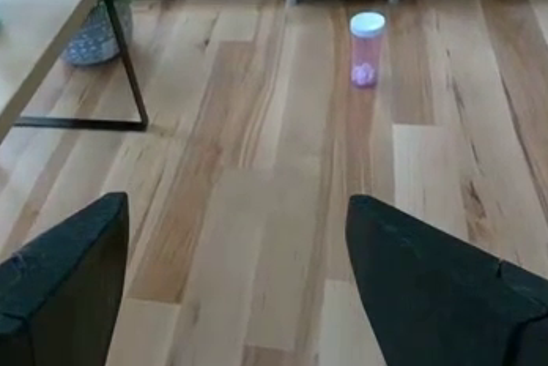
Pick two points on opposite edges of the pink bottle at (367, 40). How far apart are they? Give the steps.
Physical span ~ 6.5 cm
Edge pixels: (367, 13), (367, 87)
Apparent span = 87 - 13 = 74 px
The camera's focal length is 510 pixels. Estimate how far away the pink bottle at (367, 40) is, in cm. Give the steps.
Distance from the camera = focal length * physical span / apparent span = 510 * 6.5 / 74 = 44.8 cm
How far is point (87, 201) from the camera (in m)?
0.40
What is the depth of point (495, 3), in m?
0.49
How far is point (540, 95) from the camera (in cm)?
40.1
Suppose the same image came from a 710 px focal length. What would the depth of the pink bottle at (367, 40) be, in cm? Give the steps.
Distance from the camera = focal length * physical span / apparent span = 710 * 6.5 / 74 = 62.4 cm
